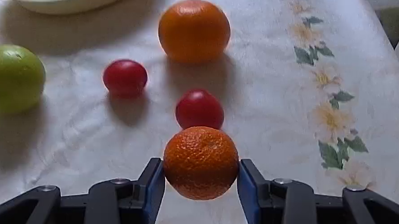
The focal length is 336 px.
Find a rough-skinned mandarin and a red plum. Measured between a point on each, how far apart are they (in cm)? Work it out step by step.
Rough-skinned mandarin: at (201, 163), depth ≈ 12.9 cm
Red plum: at (200, 108), depth ≈ 21.5 cm
Offset across the image ≈ 1.6 cm
Depth offset = 21.5 − 12.9 = 8.6 cm
Straight-line distance = √(offset across the image² + depth offset²) = √(1.6² + 8.6²) = 8.7 cm
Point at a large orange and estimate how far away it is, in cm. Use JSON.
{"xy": [193, 30], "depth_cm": 24.6}
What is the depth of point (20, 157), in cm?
21.2
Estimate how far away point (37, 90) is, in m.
0.227
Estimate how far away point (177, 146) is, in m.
0.135
